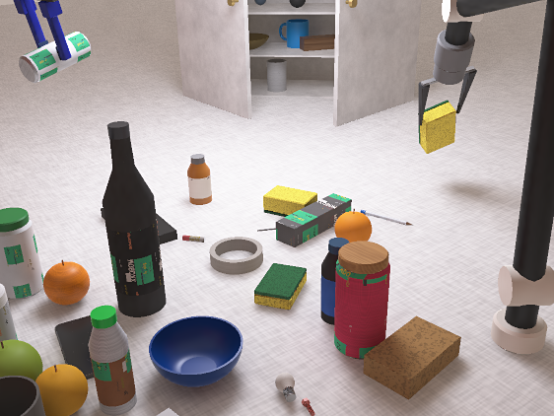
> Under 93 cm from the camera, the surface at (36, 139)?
no
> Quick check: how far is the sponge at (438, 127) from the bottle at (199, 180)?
51 cm
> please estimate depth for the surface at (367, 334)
83 cm
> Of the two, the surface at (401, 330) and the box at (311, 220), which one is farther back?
the box at (311, 220)
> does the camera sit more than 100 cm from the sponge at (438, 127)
yes
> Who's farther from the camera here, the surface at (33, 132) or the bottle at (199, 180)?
the surface at (33, 132)
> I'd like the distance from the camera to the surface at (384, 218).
124 cm
